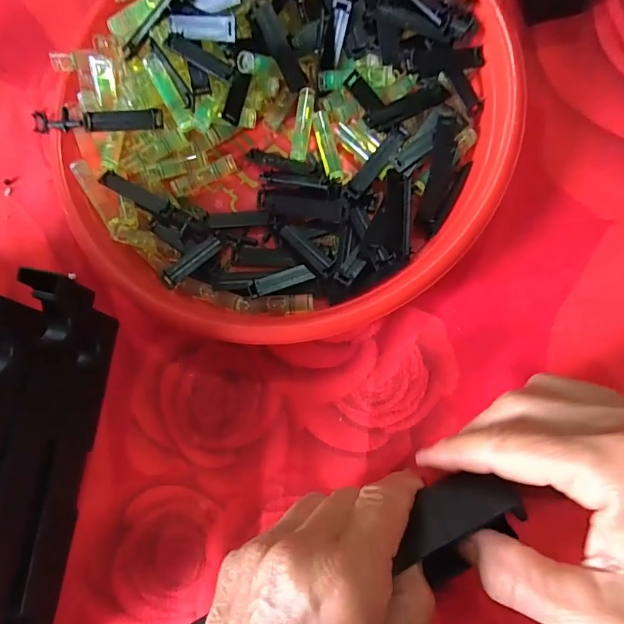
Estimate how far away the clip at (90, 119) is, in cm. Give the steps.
Opposite edges: (34, 120), (163, 119)
Actual span: about 7.4 cm
Span in the image = sqrt((163 - 34)^2 + (120 - 119)^2) = 129 px
Focal length: about 430 px
Depth = focal length * actual span / span in the image = 430 * 7.4 / 129 = 24.7 cm
